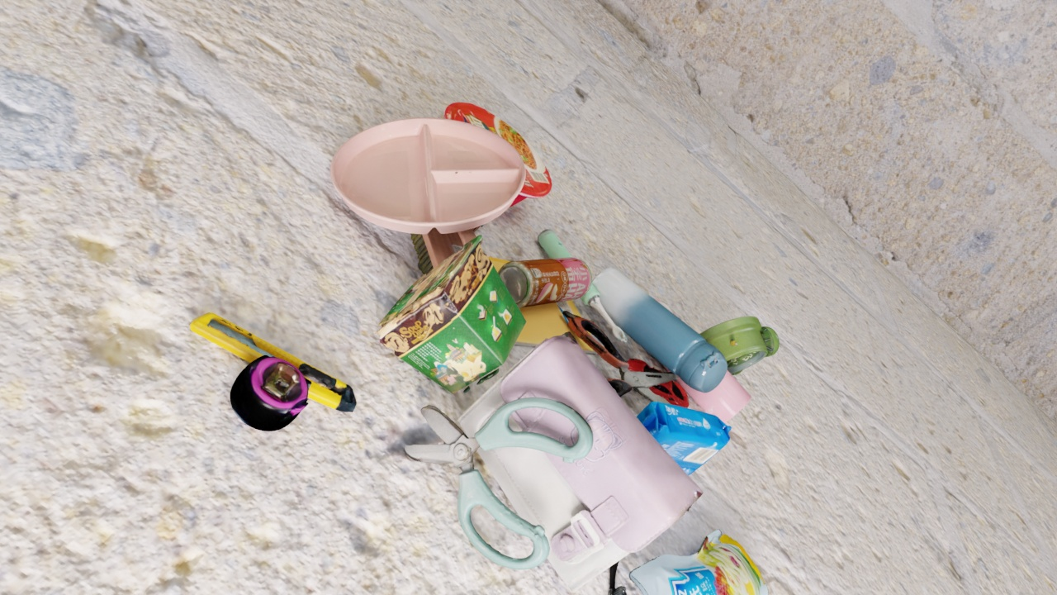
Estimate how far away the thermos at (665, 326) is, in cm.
102.9
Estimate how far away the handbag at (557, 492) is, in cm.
70.8
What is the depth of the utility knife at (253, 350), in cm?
64.4
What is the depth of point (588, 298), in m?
1.040
